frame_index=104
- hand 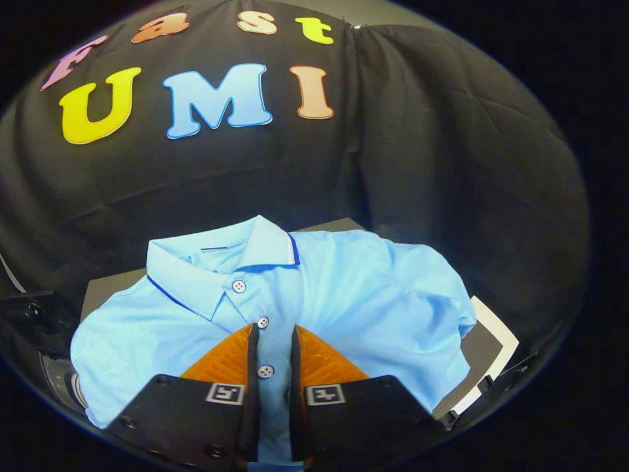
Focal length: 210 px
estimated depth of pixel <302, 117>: 0.692 m
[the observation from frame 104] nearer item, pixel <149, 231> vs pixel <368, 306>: Pixel <368, 306>
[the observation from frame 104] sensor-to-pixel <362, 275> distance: 0.174 m
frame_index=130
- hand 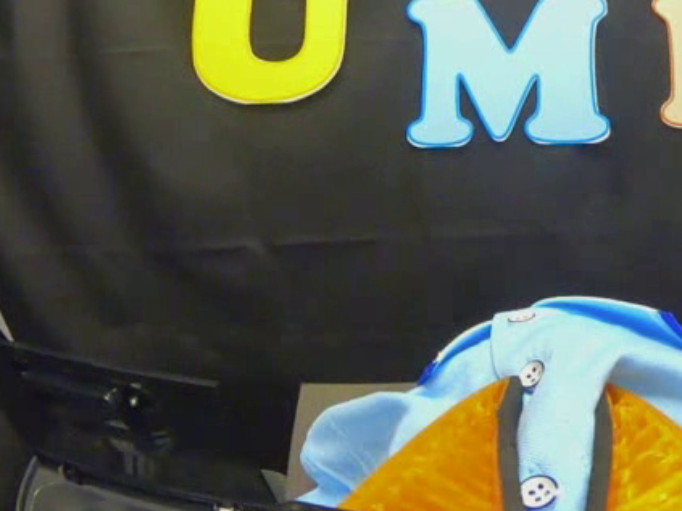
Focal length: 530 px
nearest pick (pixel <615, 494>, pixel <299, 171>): Pixel <615, 494>
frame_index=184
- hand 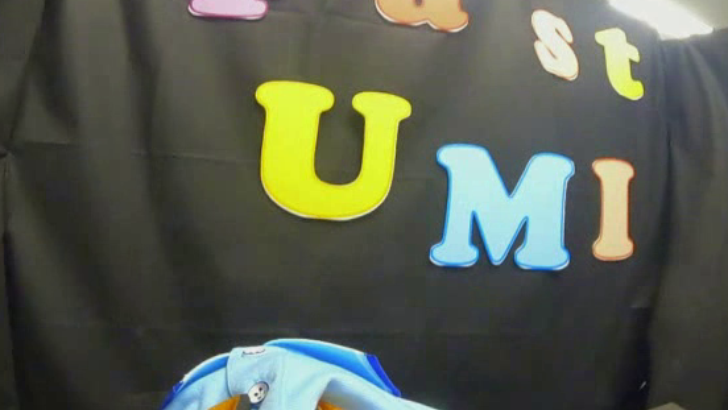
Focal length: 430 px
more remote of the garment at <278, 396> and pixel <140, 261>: Pixel <140, 261>
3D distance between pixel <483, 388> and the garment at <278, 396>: 0.995 m
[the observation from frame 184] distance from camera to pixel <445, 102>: 0.962 m
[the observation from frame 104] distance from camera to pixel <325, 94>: 0.685 m
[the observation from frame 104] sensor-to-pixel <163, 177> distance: 0.544 m
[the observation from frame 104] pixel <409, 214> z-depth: 0.798 m
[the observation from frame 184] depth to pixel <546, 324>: 0.984 m
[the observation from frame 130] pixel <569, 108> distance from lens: 0.816 m
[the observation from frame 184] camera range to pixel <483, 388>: 0.948 m
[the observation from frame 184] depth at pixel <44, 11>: 0.610 m
